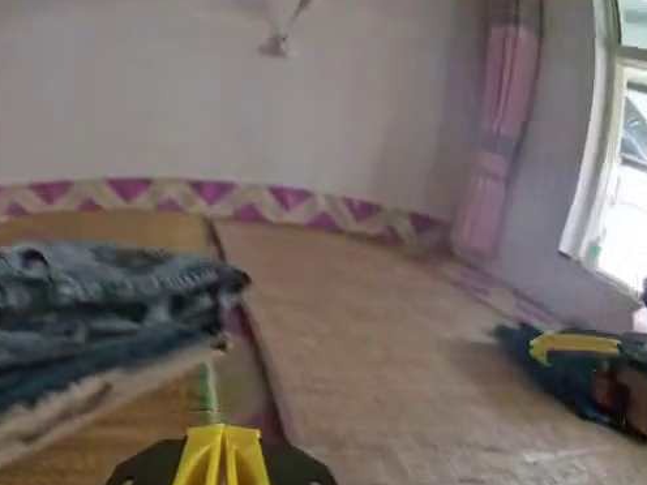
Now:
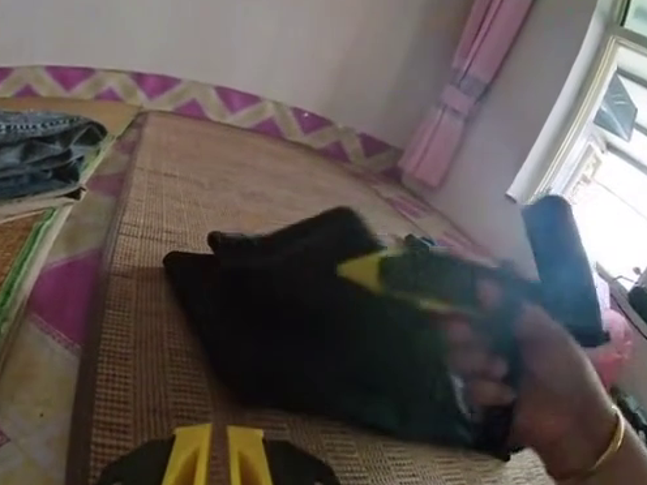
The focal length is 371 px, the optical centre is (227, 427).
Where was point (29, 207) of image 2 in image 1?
[181, 366]
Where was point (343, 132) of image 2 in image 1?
[393, 214]
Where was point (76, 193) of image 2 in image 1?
[222, 344]
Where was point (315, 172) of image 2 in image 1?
[387, 267]
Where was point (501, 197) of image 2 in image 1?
[555, 255]
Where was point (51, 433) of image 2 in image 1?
out of view
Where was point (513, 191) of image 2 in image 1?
[564, 246]
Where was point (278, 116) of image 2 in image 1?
[330, 208]
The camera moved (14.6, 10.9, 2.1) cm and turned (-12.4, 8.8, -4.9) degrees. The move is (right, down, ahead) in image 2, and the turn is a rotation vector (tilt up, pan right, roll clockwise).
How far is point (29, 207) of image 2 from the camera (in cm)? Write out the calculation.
Match in image 1: (181, 366)
Lens distortion: too large to triangulate
Estimated depth ≈ 39.4 cm
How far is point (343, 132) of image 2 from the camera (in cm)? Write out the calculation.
Match in image 1: (393, 214)
Lens distortion: too large to triangulate
Estimated depth ≈ 148.9 cm
